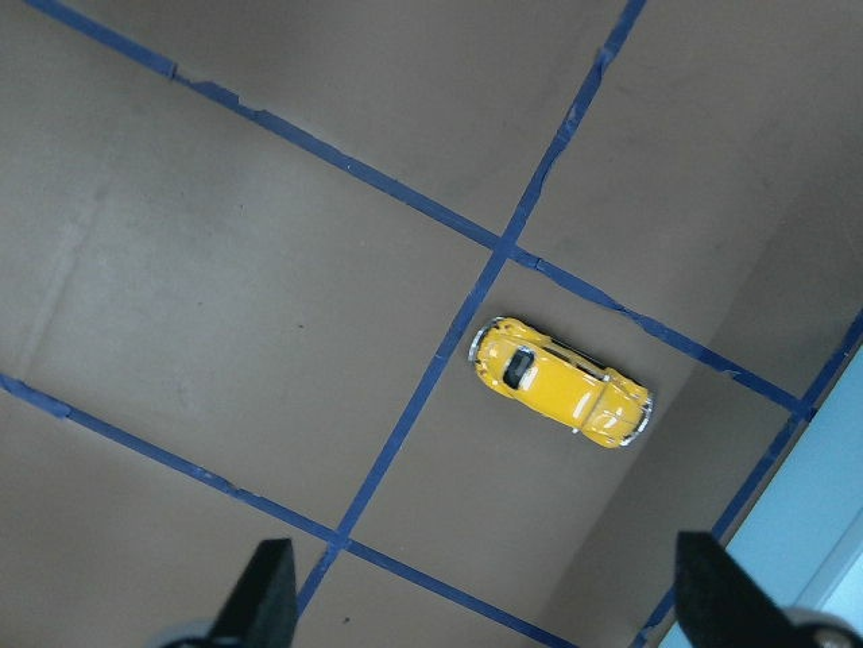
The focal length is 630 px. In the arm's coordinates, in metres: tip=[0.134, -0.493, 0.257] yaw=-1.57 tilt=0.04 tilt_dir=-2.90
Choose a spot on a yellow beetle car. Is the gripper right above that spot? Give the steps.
Yellow beetle car: at (526, 365)
Spot straight below the gripper: (448, 348)
Gap right in the picture ≈ 0.050 m
Gap up in the picture ≈ -0.008 m
Picture right, in the arm's axes = (cos(yaw), sin(yaw)) = (cos(-1.57), sin(-1.57)) = (0.001, -1.000)
Picture up, in the arm's axes = (-sin(yaw), cos(yaw)) = (1.000, 0.001)
Move = gap right × picture right + gap up × picture up = 0.050 × (0.001, -1.000) + (-0.008) × (1.000, 0.001) = (-0.008, -0.050) m
New position = tip + move = (0.134, -0.493) + (-0.008, -0.050) = (0.126, -0.543) m
Distance to move = √((-0.008)² + (-0.050)²) = 0.051 m
Lined up (within 0.02 m)? 0.051 ≥ 0.02, so no
